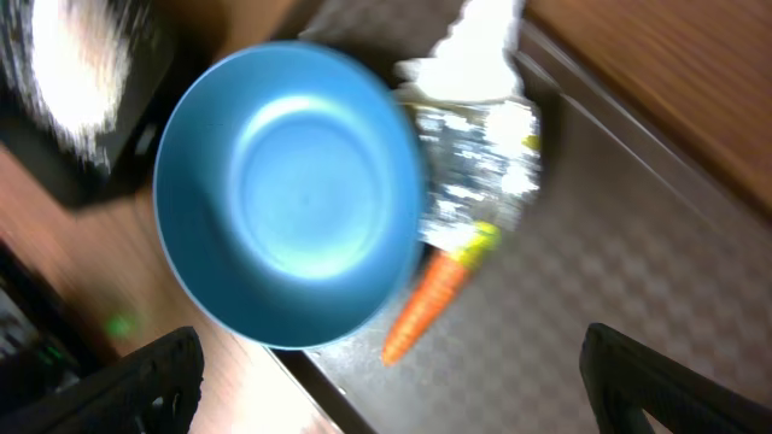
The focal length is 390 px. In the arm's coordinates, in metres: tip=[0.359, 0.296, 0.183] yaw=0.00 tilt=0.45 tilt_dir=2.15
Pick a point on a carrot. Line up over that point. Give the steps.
Carrot: pixel (449, 269)
Going straight down, the gripper lands at: (448, 256)
Error right in the image ≈ 0.001 m
Error up in the image ≈ -0.009 m
Image right, in the arm's axes = (cos(yaw), sin(yaw)) = (cos(0.00), sin(0.00)) = (1.000, 0.000)
Image up, in the arm's axes = (-sin(yaw), cos(yaw)) = (0.000, 1.000)
Move = error right * image right + error up * image up = 0.001 * (1.000, 0.000) + (-0.009) * (0.000, 1.000) = (0.001, -0.009) m
New position = tip + move = (0.359, 0.296) + (0.001, -0.009) = (0.360, 0.287) m
Distance to move = sqrt(0.001^2 + (-0.009)^2) = 0.009 m
Already lined up (within 0.02 m)? 0.009 < 0.02, so yes
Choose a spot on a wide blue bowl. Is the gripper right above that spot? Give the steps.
Wide blue bowl: pixel (291, 191)
Going straight down, the gripper lands at: (448, 256)
Error right in the image ≈ -0.123 m
Error up in the image ≈ 0.042 m
Image right, in the arm's axes = (cos(yaw), sin(yaw)) = (cos(0.00), sin(0.00)) = (1.000, 0.000)
Image up, in the arm's axes = (-sin(yaw), cos(yaw)) = (0.000, 1.000)
Move = error right * image right + error up * image up = -0.123 * (1.000, 0.000) + 0.042 * (0.000, 1.000) = (-0.123, 0.042) m
New position = tip + move = (0.359, 0.296) + (-0.123, 0.042) = (0.236, 0.338) m
Distance to move = sqrt((-0.123)^2 + 0.042^2) = 0.130 m
Lined up (within 0.02 m)? 0.130 >= 0.02, so no
